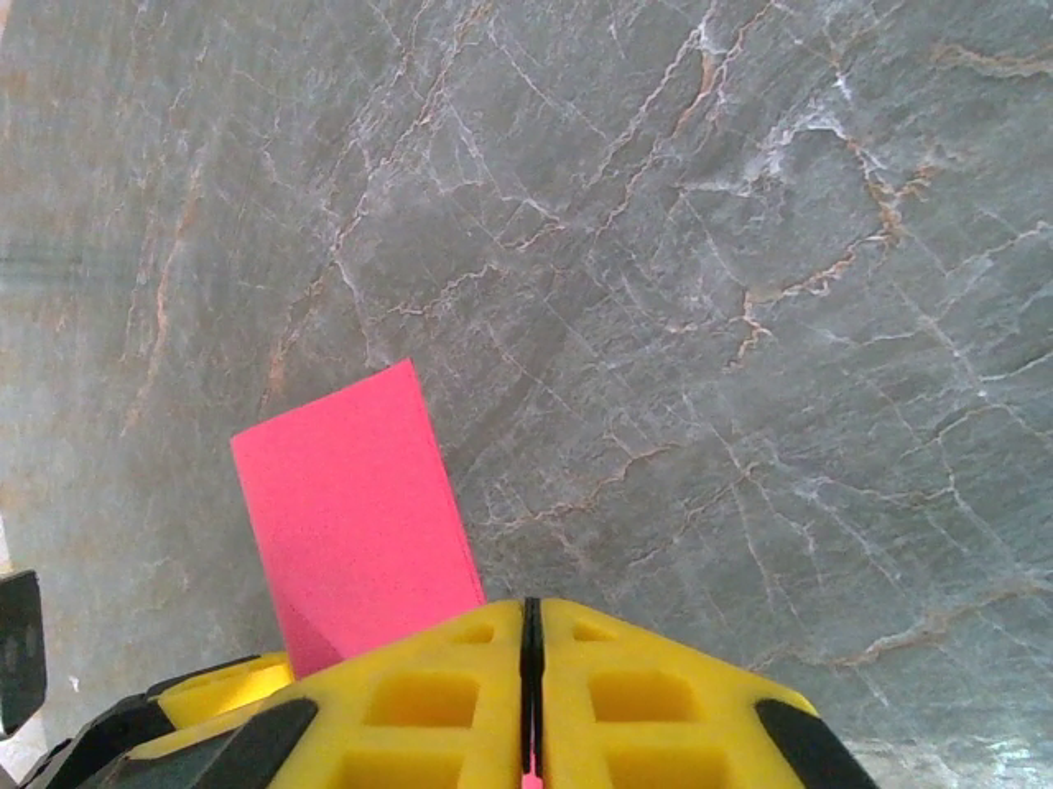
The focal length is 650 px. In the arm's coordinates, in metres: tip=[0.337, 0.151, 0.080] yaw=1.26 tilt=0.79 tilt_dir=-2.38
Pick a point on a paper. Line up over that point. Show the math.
Paper: at (354, 518)
Spot straight below the gripper: (727, 526)
Error right in the picture: about -0.132 m
Error up in the picture: about -0.024 m
Picture right, in the arm's axes = (cos(yaw), sin(yaw)) = (cos(1.26), sin(1.26)) = (0.306, 0.952)
Picture up, in the arm's axes = (-sin(yaw), cos(yaw)) = (-0.952, 0.306)
Move = error right * picture right + error up * picture up = -0.132 * (0.306, 0.952) + (-0.024) * (-0.952, 0.306) = (-0.018, -0.133) m
Goal = tip + move = (0.337, 0.151) + (-0.018, -0.133) = (0.319, 0.018) m
Length of the move = sqrt((-0.018)^2 + (-0.133)^2) = 0.134 m
Lined up before the move (within 0.02 m)? 0.134 >= 0.02, so no
